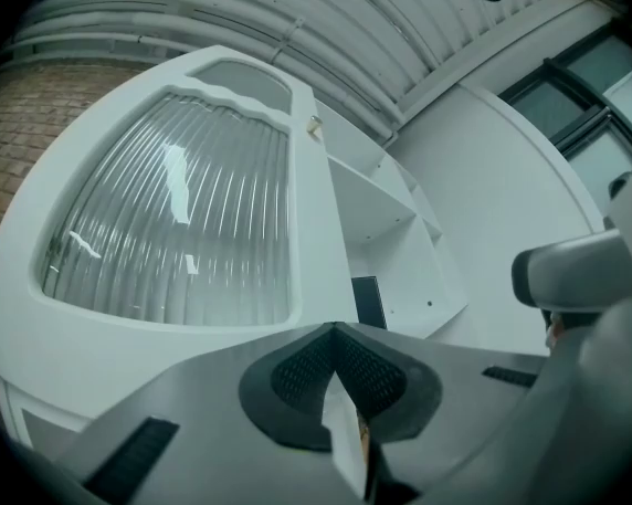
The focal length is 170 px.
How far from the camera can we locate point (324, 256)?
5.85 inches

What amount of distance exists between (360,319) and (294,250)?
0.214m

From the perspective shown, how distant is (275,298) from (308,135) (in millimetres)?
225

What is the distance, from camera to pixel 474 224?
70.6 cm

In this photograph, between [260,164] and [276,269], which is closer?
[276,269]

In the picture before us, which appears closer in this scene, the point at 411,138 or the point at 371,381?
the point at 371,381

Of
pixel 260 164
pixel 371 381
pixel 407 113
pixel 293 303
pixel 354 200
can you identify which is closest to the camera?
pixel 371 381

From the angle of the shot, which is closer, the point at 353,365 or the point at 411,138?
the point at 353,365

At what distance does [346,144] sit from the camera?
0.540 m

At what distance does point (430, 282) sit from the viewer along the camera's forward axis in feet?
1.369

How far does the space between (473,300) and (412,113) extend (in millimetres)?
1472

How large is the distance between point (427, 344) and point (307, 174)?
18.5 centimetres

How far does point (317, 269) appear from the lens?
142 millimetres

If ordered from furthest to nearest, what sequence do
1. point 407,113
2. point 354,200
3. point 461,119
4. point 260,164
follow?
point 407,113, point 461,119, point 354,200, point 260,164

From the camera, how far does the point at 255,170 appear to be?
15.8 centimetres

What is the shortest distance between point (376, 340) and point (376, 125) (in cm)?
137.6

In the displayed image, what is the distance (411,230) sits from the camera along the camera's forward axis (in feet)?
1.570

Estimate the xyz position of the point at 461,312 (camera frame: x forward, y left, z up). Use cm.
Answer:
(51.9, -58.2, -25.5)

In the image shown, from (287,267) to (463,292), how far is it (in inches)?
29.30

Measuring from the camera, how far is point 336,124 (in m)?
0.468

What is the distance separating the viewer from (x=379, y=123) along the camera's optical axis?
95.9cm

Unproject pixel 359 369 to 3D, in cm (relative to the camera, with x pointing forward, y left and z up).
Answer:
(7.9, -2.3, -6.4)

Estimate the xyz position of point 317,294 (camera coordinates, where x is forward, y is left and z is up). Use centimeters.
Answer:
(13.5, -0.1, -3.5)
